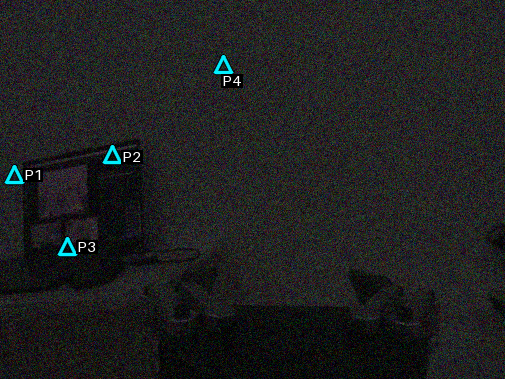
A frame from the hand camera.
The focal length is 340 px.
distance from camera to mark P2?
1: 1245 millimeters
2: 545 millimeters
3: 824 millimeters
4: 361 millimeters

3: 824 millimeters

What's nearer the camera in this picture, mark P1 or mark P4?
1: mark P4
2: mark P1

1: mark P4

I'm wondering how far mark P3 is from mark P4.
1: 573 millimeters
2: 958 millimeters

1: 573 millimeters

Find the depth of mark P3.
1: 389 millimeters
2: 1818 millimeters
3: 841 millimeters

3: 841 millimeters

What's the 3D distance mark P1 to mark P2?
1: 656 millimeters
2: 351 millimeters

2: 351 millimeters

